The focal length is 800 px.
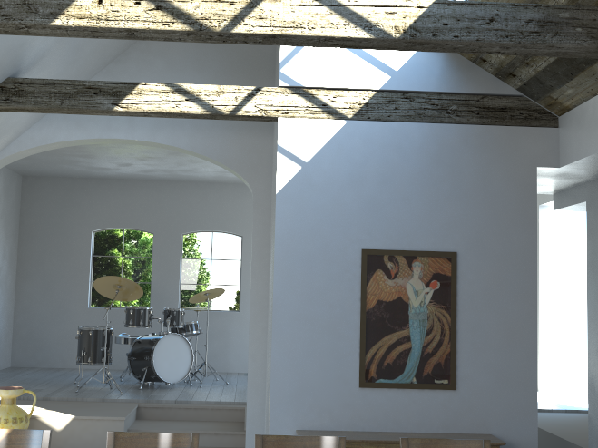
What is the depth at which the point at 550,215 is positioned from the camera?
11253 mm

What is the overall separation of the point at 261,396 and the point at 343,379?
1431 mm

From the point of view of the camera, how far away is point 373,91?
6329mm

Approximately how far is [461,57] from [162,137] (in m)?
2.81

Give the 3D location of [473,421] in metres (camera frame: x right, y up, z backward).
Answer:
(1.32, -1.49, -6.13)

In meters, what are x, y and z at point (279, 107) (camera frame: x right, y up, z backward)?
(-0.15, 0.91, -6.26)

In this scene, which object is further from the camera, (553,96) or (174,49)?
(174,49)

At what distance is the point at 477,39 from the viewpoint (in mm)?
4351

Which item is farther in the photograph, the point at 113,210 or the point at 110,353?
the point at 113,210

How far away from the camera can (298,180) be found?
6.21 metres

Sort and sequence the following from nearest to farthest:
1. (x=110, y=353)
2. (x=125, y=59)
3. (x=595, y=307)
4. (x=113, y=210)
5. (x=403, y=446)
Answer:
(x=403, y=446) → (x=595, y=307) → (x=125, y=59) → (x=110, y=353) → (x=113, y=210)

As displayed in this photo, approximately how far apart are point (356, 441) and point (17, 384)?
5875mm

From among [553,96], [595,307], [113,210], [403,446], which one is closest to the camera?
[403,446]

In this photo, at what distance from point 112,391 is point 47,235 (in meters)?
3.71

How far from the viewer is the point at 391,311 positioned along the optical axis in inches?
243

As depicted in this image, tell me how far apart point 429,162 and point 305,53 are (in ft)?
4.26

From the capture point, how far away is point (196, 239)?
41.4 ft

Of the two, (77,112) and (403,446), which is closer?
(403,446)

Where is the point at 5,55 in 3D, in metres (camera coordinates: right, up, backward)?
(-2.15, 1.23, -5.82)

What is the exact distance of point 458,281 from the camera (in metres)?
6.22

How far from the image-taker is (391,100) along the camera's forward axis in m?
6.33

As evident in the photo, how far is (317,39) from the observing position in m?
4.34

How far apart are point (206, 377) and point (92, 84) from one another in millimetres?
6256
